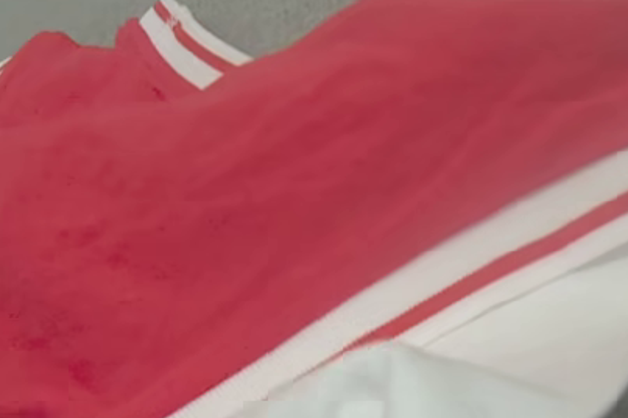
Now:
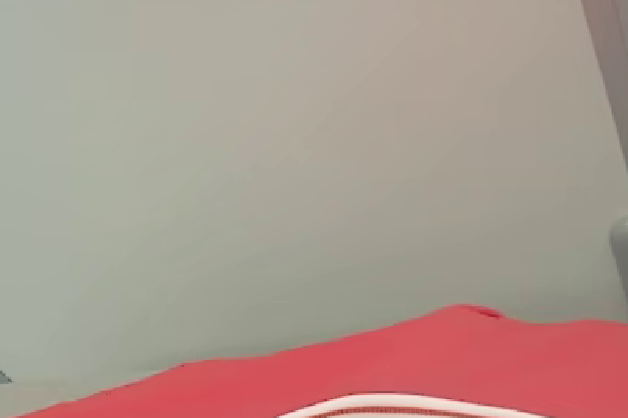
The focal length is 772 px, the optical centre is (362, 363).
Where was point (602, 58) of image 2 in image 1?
out of view
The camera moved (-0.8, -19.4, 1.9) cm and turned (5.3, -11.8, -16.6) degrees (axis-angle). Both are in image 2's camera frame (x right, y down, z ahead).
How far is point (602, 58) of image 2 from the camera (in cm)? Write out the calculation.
Match in image 1: out of view, so can't triangulate
Estimated depth ≈ 50.8 cm
